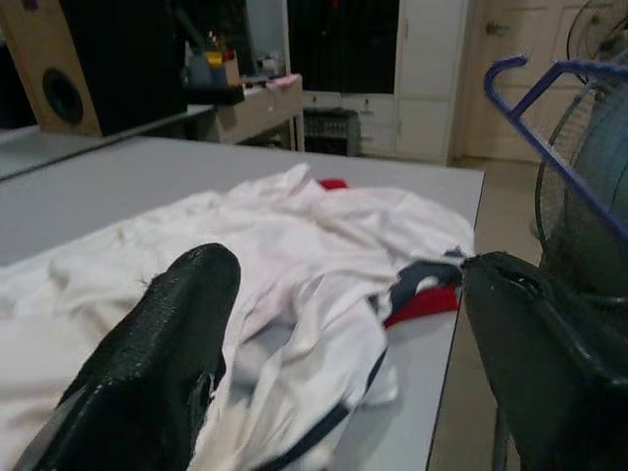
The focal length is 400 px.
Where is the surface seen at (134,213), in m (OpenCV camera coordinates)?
(-0.236, -0.030, 0.517)

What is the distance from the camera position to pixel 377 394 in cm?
26.7

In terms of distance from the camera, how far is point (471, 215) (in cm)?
48.3

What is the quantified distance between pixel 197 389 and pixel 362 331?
21.7 centimetres

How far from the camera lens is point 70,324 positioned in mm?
250

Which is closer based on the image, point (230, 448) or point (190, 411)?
point (190, 411)

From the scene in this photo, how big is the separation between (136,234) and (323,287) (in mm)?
246

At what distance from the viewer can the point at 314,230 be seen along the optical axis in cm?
38.1

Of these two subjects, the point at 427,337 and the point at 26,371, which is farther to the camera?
the point at 427,337

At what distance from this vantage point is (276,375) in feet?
0.780

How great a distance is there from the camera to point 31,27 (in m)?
0.809

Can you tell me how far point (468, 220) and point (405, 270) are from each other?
18.1cm

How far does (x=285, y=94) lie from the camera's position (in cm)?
139.7

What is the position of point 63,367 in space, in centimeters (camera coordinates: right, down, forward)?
(-14.3, 7.4, 22.3)

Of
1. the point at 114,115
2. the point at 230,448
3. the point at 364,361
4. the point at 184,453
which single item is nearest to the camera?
the point at 184,453

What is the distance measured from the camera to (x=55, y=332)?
245mm

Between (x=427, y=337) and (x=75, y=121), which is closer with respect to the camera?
(x=427, y=337)

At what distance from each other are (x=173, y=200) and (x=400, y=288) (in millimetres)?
363

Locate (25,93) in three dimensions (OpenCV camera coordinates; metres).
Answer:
(-0.689, -0.338, 0.935)

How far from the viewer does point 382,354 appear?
26.5 cm

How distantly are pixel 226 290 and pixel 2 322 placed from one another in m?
0.247

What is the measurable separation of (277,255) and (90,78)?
2.371ft

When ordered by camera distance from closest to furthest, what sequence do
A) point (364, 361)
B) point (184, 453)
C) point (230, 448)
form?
point (184, 453), point (230, 448), point (364, 361)
